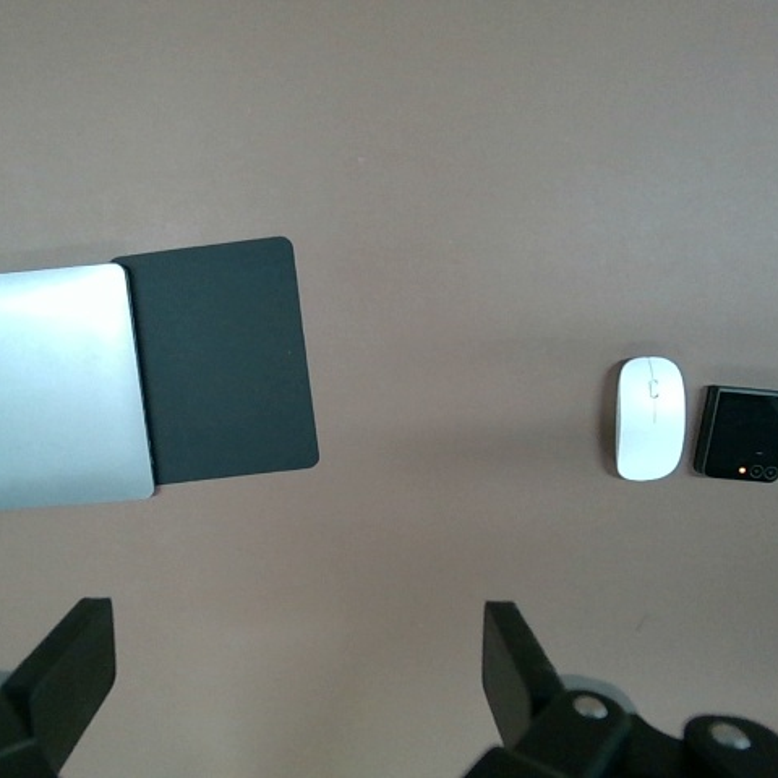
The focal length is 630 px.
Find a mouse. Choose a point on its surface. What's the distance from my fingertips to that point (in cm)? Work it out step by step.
Where the fingertips would meet: at (297, 633), depth ≈ 16.4 cm
Mouse: at (650, 388), depth ≈ 54.5 cm
Ahead = object depth − fingertip depth = 54.5 − 16.4 = 38.1 cm
Right of the fingertips ≈ 28.3 cm
Down from the fingertips ≈ -6.9 cm
Distance = √(ahead² + right² + down²) = √(38.1² + 28.3² + (-6.9)²) = 48.0 cm
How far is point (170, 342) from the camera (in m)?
0.561
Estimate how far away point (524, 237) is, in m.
0.548
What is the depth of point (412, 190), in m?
0.542
